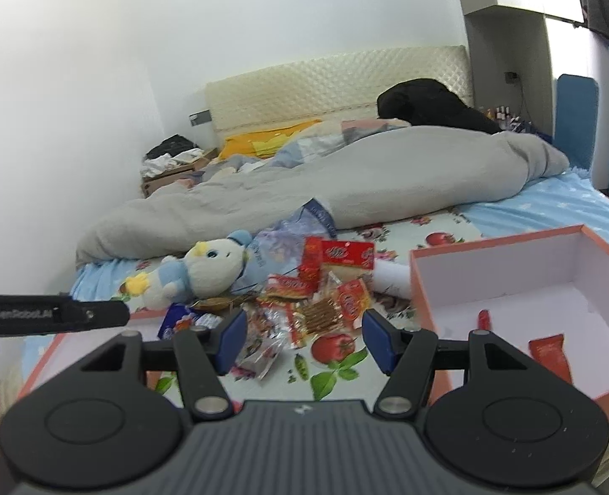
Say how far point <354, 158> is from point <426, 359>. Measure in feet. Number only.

3.1

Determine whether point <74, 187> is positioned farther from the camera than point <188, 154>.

no

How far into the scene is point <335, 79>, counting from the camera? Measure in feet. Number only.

5.9

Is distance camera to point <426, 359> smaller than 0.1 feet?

no

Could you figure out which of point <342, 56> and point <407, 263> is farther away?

point <342, 56>

